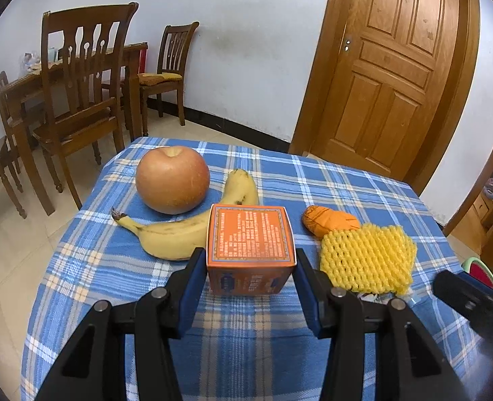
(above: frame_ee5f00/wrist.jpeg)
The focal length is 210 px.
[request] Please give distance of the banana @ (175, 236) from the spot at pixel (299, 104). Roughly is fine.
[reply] Roughly 1308mm in a straight line.
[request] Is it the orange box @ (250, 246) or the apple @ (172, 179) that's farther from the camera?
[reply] The apple.
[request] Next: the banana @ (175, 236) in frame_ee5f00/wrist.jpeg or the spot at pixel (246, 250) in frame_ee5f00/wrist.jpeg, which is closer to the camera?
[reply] Should be the spot at pixel (246, 250) in frame_ee5f00/wrist.jpeg.
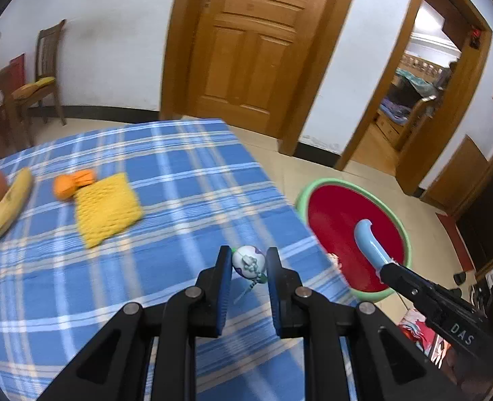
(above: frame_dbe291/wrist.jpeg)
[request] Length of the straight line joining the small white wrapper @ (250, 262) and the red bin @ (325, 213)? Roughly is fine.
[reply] Looks like 362mm.
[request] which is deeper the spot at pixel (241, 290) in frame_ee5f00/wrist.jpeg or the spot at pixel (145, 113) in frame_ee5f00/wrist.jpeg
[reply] the spot at pixel (145, 113) in frame_ee5f00/wrist.jpeg
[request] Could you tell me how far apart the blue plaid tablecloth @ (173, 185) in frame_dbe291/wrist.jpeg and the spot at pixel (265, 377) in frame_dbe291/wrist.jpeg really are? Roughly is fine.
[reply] My estimate is 238mm.
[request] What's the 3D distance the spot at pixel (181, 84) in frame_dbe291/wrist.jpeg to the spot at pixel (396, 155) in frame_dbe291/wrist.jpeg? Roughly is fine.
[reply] I'd say 2780mm.
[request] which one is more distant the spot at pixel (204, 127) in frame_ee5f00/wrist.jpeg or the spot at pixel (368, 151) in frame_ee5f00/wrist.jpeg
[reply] the spot at pixel (204, 127) in frame_ee5f00/wrist.jpeg
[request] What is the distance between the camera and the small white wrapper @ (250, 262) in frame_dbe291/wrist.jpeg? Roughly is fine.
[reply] Somewhere near 115mm.
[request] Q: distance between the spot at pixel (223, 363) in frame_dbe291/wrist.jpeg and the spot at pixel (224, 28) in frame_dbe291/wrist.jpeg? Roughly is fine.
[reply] Somewhere around 1564mm.
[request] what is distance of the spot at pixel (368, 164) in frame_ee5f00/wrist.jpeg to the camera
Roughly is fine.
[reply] Approximately 1347mm.
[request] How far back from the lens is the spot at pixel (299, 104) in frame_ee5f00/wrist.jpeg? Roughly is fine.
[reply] 1215mm from the camera.
